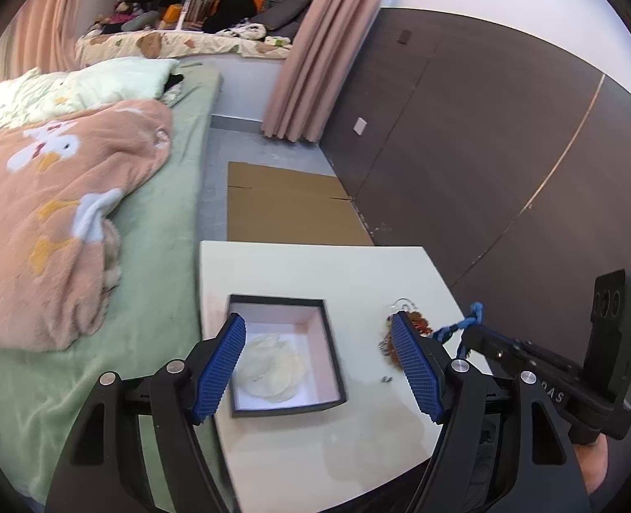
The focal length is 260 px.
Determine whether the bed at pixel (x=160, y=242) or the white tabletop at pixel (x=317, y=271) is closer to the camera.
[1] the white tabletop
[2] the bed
[2] the bed
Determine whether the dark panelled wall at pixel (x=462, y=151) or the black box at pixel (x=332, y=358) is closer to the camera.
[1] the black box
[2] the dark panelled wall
[1] the black box
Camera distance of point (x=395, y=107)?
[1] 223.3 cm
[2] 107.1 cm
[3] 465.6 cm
[2] 107.1 cm
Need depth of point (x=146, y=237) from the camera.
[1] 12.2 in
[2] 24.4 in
[1] 12.2 in
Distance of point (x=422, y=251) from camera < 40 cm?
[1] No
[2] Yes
[1] No
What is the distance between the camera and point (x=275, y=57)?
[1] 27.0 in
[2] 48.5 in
[2] 48.5 in
